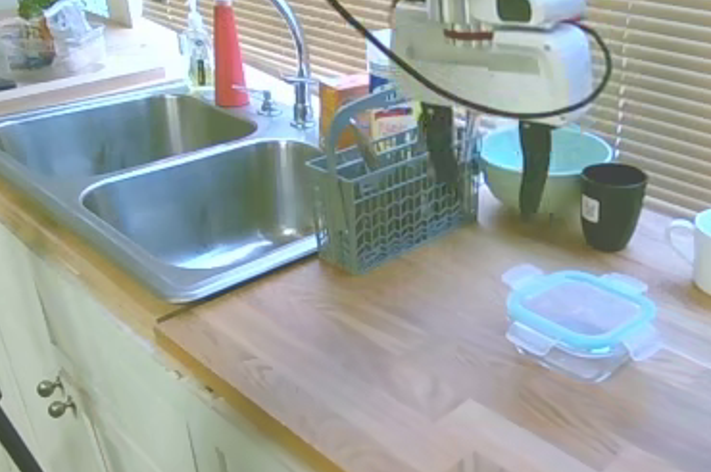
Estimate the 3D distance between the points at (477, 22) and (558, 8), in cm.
6.6
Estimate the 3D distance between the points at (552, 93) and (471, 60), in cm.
8.5
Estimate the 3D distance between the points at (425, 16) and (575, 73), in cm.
15.5
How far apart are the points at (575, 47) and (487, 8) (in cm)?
7.4
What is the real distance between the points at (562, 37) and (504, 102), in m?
0.081
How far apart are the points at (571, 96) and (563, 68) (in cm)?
2.3
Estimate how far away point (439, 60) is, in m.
0.654
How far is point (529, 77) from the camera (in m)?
0.599
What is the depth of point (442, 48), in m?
0.649
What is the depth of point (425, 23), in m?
0.647
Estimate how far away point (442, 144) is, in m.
0.702
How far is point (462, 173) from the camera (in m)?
0.723
